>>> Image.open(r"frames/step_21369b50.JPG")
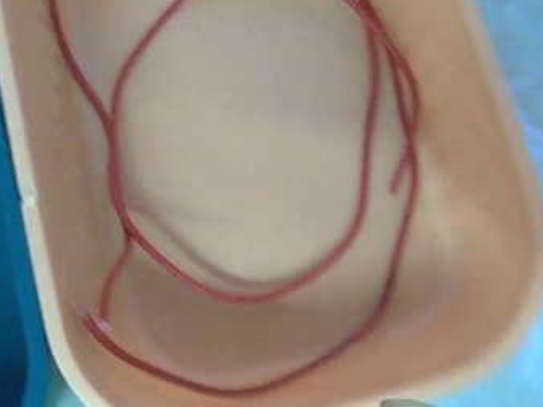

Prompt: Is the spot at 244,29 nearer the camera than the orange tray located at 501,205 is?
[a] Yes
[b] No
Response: [b] No

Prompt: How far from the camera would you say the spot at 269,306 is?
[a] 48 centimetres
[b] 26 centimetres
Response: [b] 26 centimetres

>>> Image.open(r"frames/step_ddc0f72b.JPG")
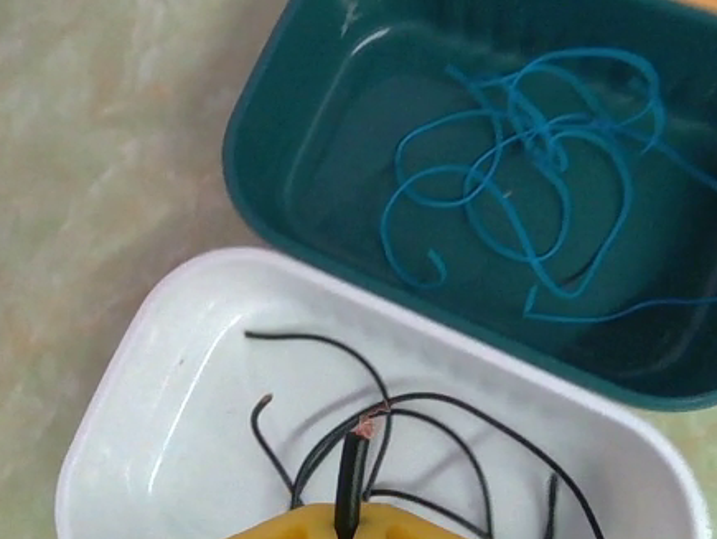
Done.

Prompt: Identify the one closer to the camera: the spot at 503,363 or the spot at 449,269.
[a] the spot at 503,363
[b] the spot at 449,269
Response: [a] the spot at 503,363

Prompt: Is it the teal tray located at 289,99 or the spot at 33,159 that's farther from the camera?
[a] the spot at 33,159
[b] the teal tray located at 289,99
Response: [a] the spot at 33,159

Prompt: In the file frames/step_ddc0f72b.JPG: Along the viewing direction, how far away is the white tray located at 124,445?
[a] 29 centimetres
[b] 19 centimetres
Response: [a] 29 centimetres

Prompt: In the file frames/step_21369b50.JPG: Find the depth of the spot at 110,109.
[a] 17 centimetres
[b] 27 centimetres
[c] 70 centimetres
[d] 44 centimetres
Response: [b] 27 centimetres

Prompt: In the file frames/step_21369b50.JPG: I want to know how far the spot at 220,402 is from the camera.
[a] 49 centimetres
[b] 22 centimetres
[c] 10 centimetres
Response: [b] 22 centimetres

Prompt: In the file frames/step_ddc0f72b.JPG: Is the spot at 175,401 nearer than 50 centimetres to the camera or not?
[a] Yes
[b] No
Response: [a] Yes

